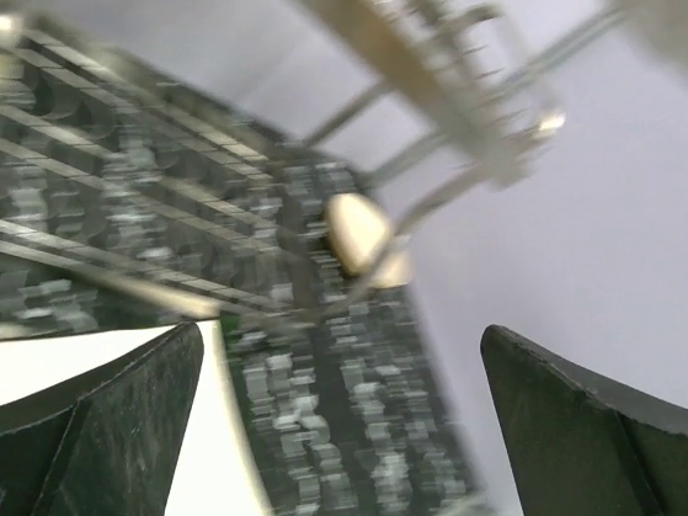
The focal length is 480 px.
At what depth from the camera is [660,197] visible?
2.541 ft

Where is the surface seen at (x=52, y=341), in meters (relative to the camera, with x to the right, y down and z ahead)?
(-0.231, 0.066, 0.378)

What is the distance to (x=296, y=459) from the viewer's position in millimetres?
561

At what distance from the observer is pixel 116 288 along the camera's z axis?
0.49m

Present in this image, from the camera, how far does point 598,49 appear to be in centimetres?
86.9

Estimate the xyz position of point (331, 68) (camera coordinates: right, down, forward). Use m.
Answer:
(-0.020, -0.317, 0.812)

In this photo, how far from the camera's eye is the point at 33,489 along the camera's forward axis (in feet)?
0.22

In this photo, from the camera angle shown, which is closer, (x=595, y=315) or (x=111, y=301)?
(x=111, y=301)

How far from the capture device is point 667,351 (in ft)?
2.41

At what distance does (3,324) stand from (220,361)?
21.6cm

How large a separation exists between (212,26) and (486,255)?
0.62m

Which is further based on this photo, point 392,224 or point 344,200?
point 392,224

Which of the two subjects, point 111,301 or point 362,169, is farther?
point 362,169

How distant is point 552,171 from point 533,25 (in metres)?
0.26

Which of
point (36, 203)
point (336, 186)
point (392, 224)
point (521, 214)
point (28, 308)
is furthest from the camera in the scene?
point (392, 224)

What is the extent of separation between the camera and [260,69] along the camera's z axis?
771mm

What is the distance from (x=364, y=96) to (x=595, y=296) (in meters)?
0.52

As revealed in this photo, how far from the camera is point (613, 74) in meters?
0.85

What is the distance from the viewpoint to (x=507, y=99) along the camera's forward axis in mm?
959

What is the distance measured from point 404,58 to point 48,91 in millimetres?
443

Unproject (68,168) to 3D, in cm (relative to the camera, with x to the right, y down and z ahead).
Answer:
(-29.1, -9.5, 51.1)

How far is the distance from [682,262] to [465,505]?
52.8cm

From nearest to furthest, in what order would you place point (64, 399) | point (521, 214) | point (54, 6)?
point (64, 399), point (54, 6), point (521, 214)
